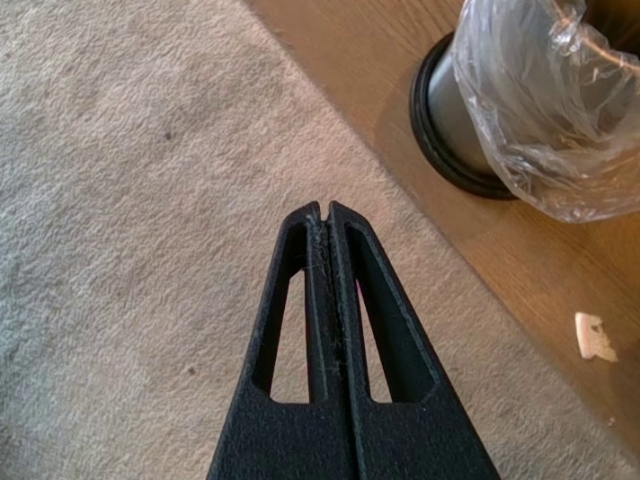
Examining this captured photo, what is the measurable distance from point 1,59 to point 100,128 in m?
0.161

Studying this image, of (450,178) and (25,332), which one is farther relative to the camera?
(450,178)

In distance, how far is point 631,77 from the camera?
44.5cm

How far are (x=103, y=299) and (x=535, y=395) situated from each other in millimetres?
518

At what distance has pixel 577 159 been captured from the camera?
1.714 ft

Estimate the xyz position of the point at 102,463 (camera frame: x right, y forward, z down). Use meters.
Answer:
(-0.244, 0.629, 0.251)

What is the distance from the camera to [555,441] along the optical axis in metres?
0.693

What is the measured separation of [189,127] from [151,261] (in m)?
0.176

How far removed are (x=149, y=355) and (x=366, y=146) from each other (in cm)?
36.8

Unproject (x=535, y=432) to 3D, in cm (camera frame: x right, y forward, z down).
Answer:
(24.7, 69.3, 22.5)

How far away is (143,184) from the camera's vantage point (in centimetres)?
70.4

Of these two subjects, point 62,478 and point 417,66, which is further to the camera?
point 417,66

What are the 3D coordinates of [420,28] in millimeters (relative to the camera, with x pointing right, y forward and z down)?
(130, 797, -280)

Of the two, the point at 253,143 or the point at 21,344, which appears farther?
the point at 253,143

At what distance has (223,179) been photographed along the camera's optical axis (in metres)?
0.717

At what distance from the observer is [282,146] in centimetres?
73.6

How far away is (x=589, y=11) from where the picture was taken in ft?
1.825

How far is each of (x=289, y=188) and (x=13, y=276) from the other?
1.136ft

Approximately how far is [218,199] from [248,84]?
0.157 m

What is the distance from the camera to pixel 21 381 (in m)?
0.638

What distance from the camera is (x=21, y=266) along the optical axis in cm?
66.5
